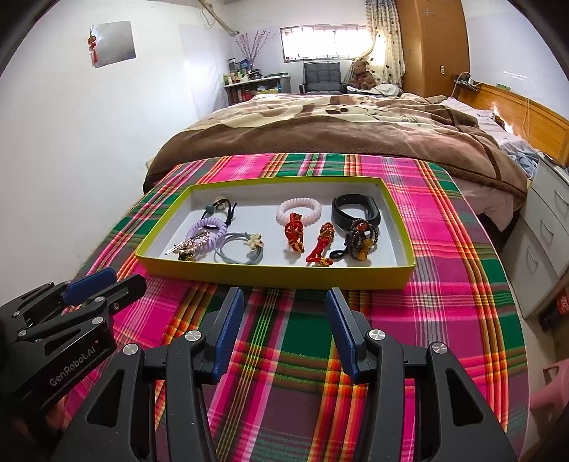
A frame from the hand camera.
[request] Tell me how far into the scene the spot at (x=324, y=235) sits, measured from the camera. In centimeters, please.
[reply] Somewhere near 22.0 cm.
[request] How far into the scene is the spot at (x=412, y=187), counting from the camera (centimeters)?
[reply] Around 29.4 cm.
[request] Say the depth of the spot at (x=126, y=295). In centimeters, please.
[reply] Maybe 11.6 cm.
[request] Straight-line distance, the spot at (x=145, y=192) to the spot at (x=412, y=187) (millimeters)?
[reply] The distance is about 1041 mm.
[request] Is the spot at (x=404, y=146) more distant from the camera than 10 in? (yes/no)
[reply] yes
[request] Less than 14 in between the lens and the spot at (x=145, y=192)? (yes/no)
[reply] no
